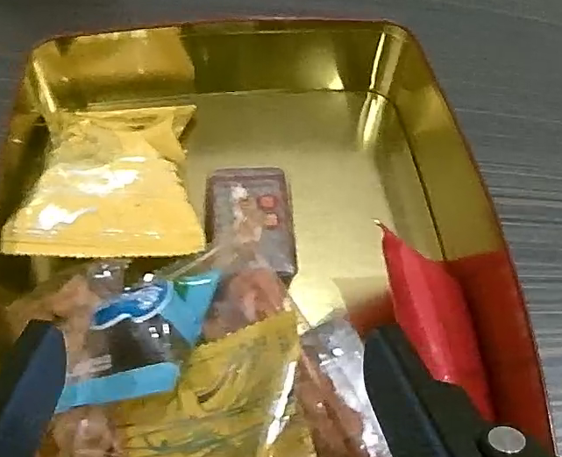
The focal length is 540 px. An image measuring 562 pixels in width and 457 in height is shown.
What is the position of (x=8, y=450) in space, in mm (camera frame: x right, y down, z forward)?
(-43, 37, 75)

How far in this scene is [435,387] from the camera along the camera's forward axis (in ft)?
0.300

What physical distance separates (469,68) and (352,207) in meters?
0.127

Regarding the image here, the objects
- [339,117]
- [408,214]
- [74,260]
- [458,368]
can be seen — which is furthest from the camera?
[339,117]

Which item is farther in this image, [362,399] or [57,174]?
[57,174]

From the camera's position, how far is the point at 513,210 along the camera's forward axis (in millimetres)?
243

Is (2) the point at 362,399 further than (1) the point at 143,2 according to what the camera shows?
No

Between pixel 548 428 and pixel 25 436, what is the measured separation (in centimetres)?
14.2

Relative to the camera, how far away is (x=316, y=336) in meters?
0.174

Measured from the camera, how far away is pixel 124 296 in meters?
0.146

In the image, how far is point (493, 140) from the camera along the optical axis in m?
0.264

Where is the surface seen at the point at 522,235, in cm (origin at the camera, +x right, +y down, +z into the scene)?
(11.4, 0.5, 23.6)

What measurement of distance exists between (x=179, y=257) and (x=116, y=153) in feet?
0.160

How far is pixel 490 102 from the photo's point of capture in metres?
0.278

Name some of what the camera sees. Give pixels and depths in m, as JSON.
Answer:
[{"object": "flat yellow pouch", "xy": [110, 199], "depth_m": 0.186}, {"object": "gold-lined tin", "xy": [430, 85], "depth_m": 0.214}, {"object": "red packet", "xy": [438, 322], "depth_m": 0.162}]

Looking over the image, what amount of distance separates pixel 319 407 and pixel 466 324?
0.069 meters

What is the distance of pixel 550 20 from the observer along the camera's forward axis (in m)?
0.326

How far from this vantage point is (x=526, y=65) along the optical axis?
0.977 feet
